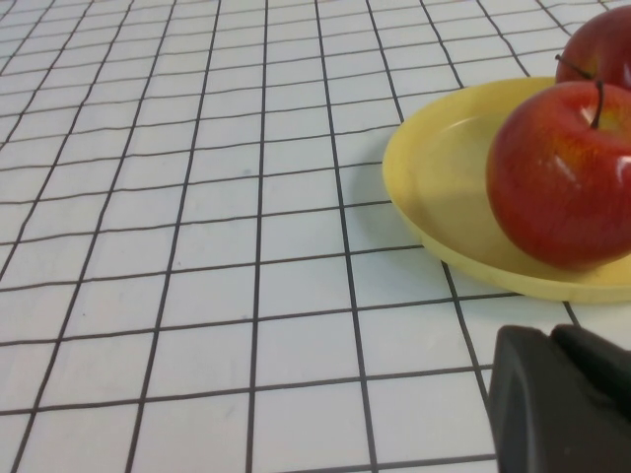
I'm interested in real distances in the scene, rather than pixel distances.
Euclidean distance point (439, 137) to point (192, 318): 191 mm.
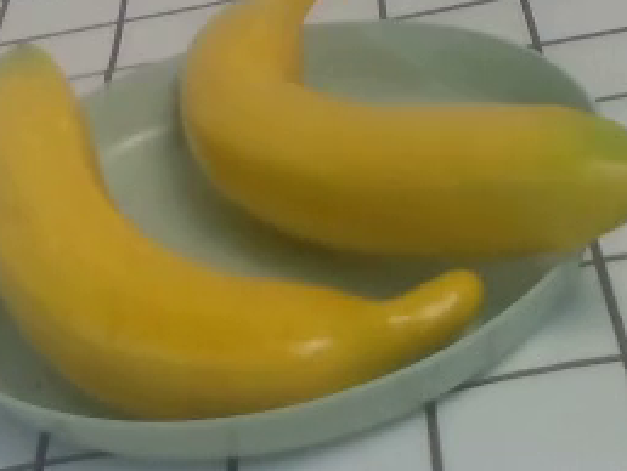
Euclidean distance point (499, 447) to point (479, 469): 8 mm.
